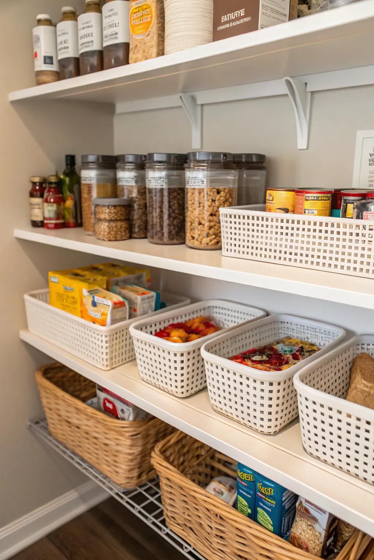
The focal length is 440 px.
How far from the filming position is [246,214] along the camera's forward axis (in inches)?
39.9

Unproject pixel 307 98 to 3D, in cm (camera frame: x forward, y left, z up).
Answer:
(118, -32, 49)

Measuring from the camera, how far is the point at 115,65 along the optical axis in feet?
4.07

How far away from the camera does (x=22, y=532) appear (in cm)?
179

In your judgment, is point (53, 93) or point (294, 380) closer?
point (294, 380)

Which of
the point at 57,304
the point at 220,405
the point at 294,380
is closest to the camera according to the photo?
the point at 294,380

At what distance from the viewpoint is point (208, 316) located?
153 cm

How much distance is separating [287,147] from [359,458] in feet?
2.76

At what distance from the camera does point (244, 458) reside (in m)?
0.95

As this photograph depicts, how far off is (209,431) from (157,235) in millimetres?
586

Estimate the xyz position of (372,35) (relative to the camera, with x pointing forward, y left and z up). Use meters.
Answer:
(0.80, -0.33, 0.44)

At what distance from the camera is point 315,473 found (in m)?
0.89

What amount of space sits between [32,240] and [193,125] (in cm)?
71

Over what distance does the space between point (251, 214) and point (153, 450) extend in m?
0.73

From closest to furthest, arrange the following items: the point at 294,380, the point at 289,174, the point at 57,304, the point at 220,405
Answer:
1. the point at 294,380
2. the point at 220,405
3. the point at 289,174
4. the point at 57,304

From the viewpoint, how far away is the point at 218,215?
1151mm

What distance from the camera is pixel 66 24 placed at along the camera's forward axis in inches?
56.4

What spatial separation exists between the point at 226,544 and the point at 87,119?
155 cm

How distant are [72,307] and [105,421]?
15.0 inches

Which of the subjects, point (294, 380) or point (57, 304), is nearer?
point (294, 380)

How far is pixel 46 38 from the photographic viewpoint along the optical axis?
149 cm

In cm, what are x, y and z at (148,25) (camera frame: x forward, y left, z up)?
(112, 10, 65)
